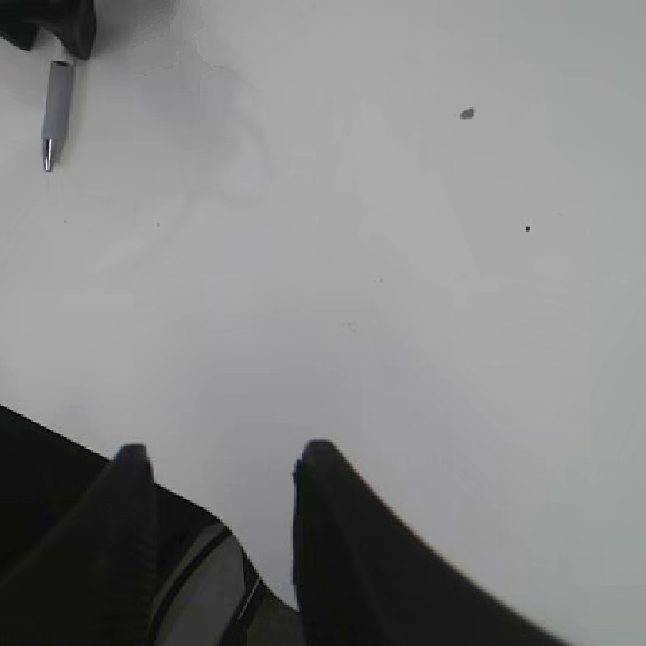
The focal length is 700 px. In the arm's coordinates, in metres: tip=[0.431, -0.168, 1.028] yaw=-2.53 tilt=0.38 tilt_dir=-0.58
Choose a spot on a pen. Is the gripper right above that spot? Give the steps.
Pen: pixel (63, 65)
Going straight down, the gripper lands at: (279, 329)
Offset right in the picture ≈ -0.112 m
Offset up in the picture ≈ 0.137 m
Picture right, in the arm's axes = (cos(yaw), sin(yaw)) = (cos(-2.53), sin(-2.53)) = (-0.819, -0.574)
Picture up, in the arm's axes = (-sin(yaw), cos(yaw)) = (0.574, -0.819)
Move = offset right × picture right + offset up × picture up = -0.112 × (-0.819, -0.574) + 0.137 × (0.574, -0.819) = (0.170, -0.048) m
Target = tip + move = (0.431, -0.168) + (0.170, -0.048) = (0.601, -0.216) m
Length of the move = √(0.170² + (-0.048)²) = 0.177 m
Lined up (within 0.02 m)? 0.177 ≥ 0.02, so no
